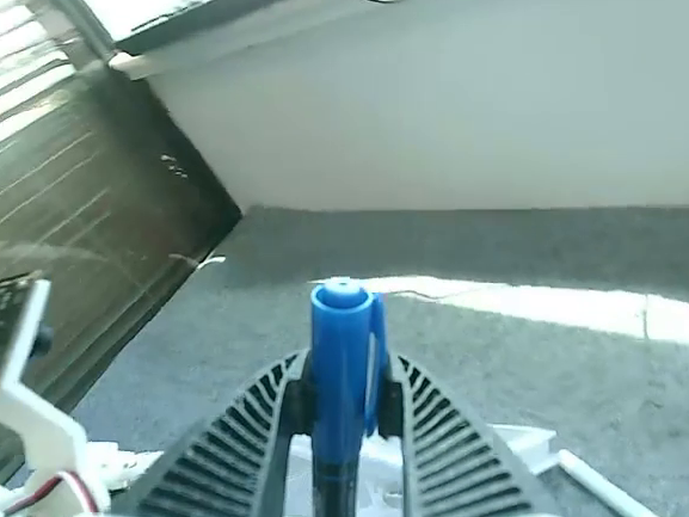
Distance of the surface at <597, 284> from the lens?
45.0 cm
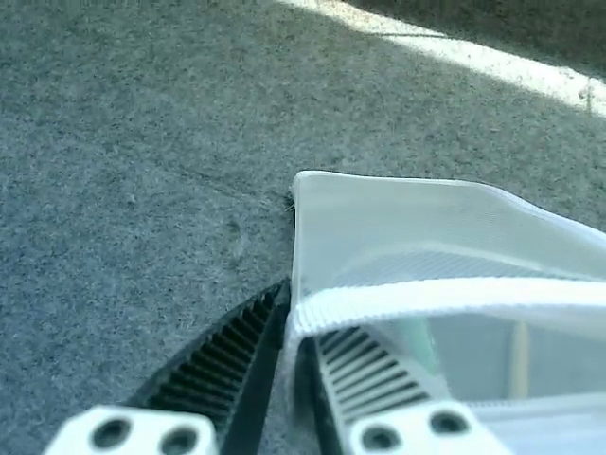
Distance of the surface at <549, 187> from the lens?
30.3 cm
